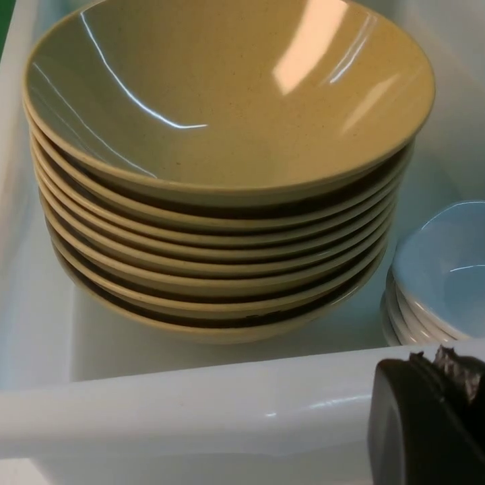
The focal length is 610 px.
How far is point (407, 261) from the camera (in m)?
0.360
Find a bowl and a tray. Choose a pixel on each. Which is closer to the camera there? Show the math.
Bowl: pixel (236, 116), depth ≈ 41.4 cm
Tray: pixel (56, 386), depth ≈ 23.4 cm
Compare the depths: 23.4 < 41.4
Answer: tray
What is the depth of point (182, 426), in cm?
22.2
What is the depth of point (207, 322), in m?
0.330
